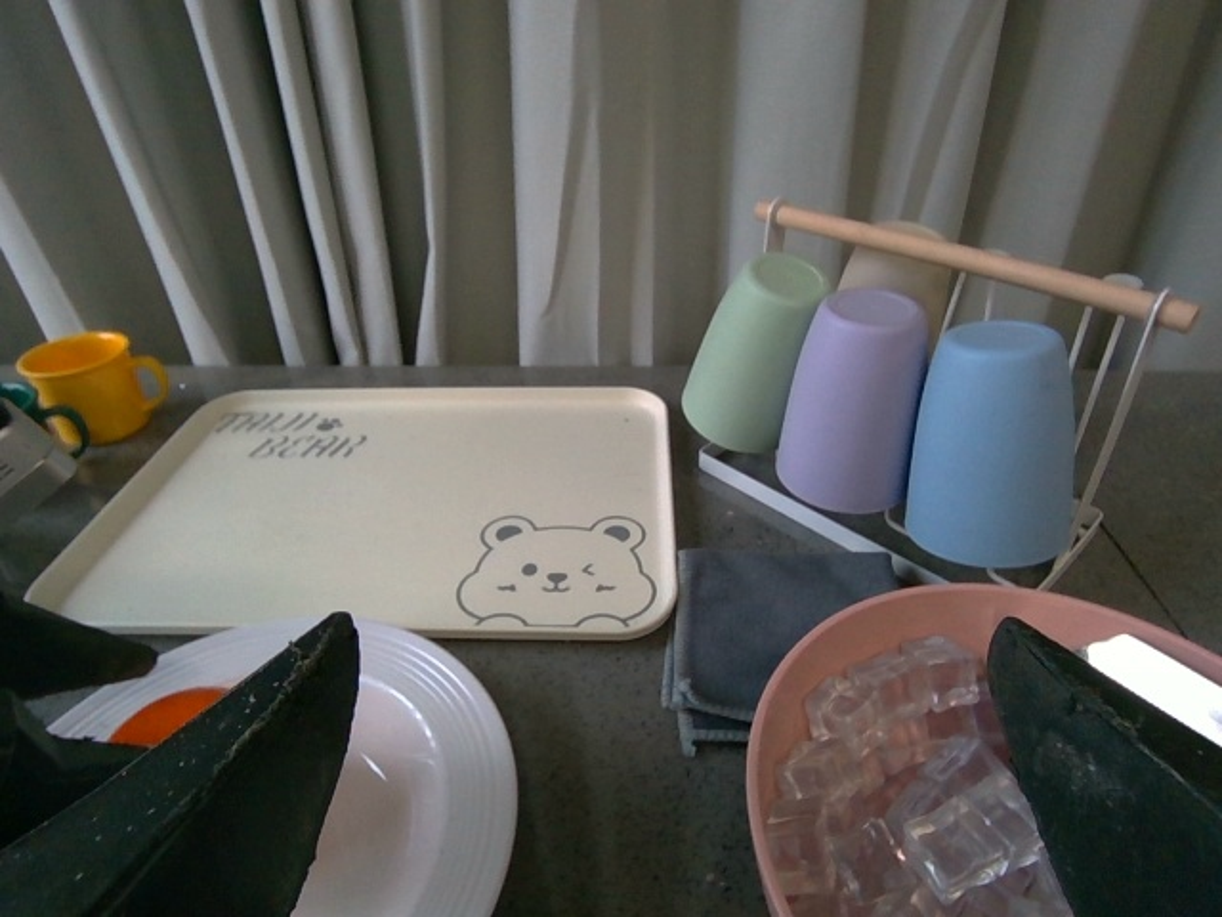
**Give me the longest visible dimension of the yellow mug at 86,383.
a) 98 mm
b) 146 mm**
a)

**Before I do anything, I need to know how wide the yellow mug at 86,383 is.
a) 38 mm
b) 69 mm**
b)

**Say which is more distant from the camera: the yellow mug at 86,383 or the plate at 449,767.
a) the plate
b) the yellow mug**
b)

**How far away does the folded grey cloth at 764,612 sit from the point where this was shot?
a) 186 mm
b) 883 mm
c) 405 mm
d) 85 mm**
c)

